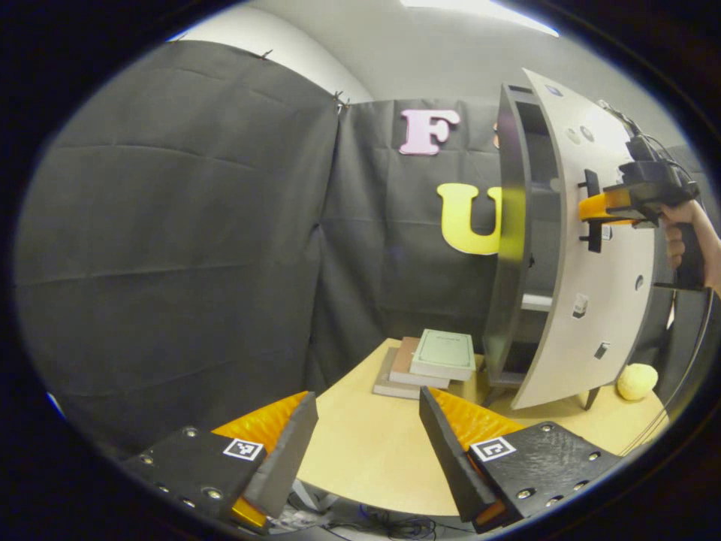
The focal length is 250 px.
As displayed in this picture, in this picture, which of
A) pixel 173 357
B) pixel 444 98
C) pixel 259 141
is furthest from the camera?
pixel 444 98

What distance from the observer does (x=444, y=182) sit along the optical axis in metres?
0.837

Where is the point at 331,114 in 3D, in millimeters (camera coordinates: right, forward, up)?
(-143, 903, 830)

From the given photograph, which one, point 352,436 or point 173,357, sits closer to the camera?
point 352,436

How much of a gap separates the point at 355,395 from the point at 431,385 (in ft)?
0.685

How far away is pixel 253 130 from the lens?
62.0cm

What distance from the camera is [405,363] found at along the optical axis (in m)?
0.627

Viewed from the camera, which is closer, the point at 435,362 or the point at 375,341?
the point at 435,362

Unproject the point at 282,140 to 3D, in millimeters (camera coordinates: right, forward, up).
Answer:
(-291, 728, 541)

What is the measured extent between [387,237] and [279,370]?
0.758m

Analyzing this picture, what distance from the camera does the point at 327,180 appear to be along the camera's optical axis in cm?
96.7

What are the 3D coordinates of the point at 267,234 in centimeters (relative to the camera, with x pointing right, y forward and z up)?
(-31.8, 77.4, 13.9)

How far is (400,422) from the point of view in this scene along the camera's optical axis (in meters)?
0.470

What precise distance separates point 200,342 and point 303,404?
0.672 metres

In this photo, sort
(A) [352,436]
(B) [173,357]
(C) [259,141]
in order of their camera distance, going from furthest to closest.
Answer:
(C) [259,141], (B) [173,357], (A) [352,436]

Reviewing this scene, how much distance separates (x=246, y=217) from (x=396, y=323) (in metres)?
0.728

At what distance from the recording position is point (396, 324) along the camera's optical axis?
0.966m

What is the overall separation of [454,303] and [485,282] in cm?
15.0

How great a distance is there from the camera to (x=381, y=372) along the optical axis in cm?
63.8

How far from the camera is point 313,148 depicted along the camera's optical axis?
871mm

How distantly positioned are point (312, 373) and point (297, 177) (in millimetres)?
1019

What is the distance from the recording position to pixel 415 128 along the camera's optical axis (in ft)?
2.794

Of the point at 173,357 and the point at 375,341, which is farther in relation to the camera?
the point at 375,341
